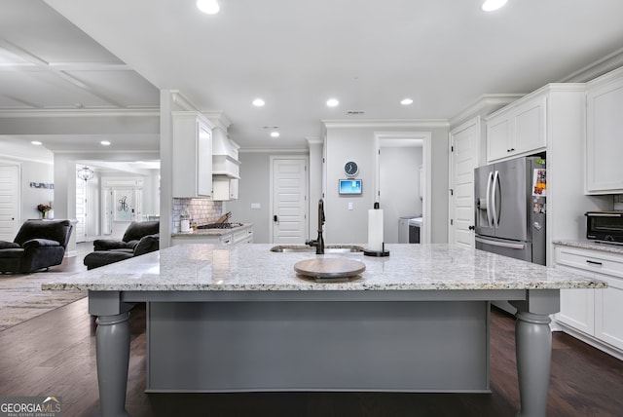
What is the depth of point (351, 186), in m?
4.879
